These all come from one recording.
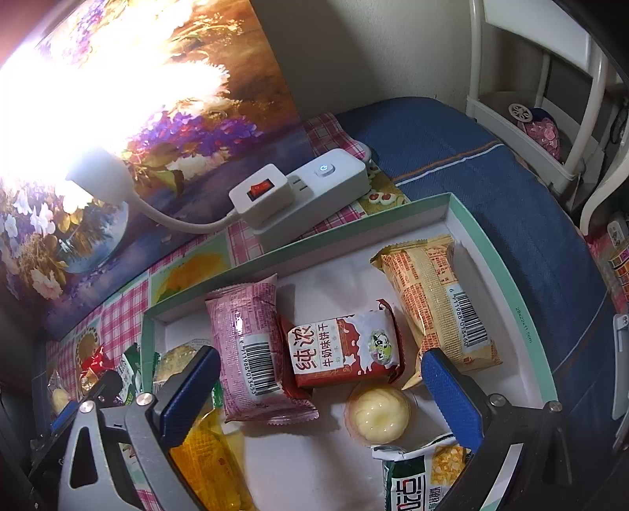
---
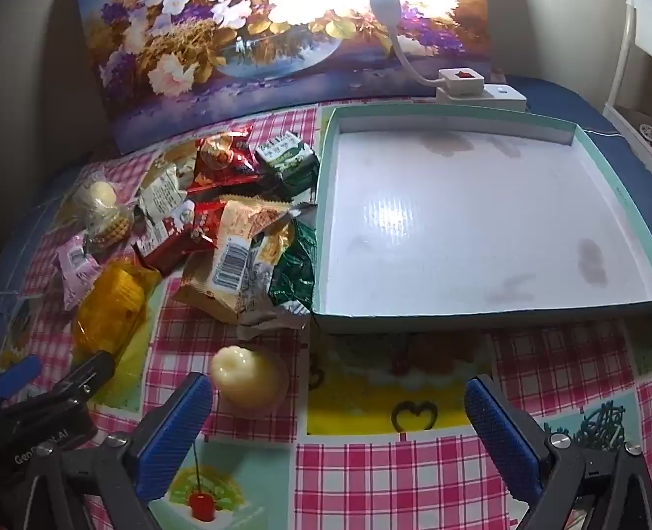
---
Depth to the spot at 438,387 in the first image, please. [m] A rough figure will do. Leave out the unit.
0.08
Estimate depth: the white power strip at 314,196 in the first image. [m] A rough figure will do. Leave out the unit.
0.19
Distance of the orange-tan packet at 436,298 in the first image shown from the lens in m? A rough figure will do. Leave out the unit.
0.12
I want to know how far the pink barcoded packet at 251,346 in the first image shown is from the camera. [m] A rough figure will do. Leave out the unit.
0.14
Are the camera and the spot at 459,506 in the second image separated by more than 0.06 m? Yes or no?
Yes.
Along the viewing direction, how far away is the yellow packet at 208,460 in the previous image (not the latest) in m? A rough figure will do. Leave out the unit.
0.12
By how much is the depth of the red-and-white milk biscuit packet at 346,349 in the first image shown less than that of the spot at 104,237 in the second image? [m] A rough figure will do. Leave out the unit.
0.13
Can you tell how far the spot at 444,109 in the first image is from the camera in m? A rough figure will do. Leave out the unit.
0.26
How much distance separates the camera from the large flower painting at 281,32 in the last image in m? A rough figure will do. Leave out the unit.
0.30
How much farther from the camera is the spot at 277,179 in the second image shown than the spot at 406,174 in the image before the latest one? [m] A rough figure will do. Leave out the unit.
0.04
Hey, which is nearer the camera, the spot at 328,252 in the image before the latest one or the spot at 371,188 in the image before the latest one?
spot at 328,252 in the image before the latest one
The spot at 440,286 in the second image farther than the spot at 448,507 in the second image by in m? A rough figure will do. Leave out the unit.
0.08
